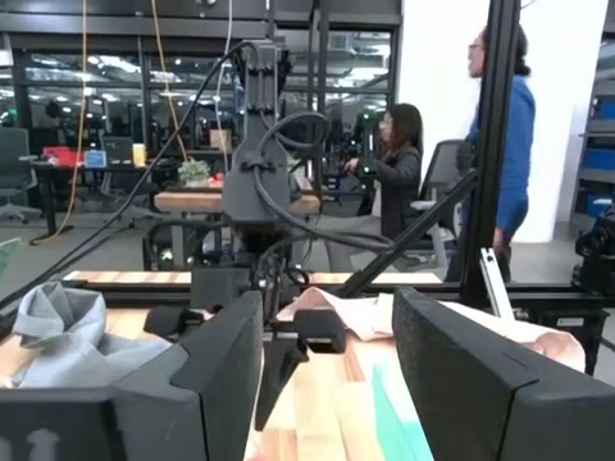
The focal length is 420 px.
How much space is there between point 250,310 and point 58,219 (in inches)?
170.38

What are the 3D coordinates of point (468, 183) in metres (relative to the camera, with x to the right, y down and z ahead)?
(0.267, -0.078, 0.704)

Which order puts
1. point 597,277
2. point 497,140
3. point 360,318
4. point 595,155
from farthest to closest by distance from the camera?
point 595,155 > point 597,277 > point 497,140 > point 360,318

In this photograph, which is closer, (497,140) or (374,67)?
(497,140)

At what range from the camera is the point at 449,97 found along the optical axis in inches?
159.83

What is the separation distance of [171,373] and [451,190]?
0.704 m

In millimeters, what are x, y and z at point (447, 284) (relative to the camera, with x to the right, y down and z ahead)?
(259, 102, 783)

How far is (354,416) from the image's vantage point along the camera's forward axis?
43.5 cm

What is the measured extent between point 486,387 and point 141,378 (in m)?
0.053

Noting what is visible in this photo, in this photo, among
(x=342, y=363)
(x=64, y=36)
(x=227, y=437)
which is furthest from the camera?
(x=64, y=36)

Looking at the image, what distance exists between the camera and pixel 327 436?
0.402 metres

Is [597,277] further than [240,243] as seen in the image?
Yes

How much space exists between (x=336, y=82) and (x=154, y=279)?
13.148ft

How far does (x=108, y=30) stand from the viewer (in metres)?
3.888

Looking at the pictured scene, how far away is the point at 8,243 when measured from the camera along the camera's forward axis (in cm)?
23.0

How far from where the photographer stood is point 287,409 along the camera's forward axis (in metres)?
0.441

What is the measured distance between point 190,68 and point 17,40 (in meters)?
1.641

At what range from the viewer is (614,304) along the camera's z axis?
0.750 metres

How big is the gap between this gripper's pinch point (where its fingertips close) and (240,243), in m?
0.281

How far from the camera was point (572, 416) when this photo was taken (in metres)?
0.048

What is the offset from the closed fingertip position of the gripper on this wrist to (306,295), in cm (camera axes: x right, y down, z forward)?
(-0.7, 8.4, 55.7)

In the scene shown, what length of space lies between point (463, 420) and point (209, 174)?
2.307 m

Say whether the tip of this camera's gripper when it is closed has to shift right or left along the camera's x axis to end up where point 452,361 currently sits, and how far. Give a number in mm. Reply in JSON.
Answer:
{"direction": "right", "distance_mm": 21}

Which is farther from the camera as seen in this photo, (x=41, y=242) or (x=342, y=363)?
(x=41, y=242)

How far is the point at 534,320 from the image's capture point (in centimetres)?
74.6

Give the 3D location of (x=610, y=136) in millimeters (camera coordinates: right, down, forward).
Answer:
(3357, -1045, 4742)

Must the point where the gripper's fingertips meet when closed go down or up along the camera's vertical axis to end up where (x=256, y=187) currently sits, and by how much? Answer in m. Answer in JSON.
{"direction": "up", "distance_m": 0.057}
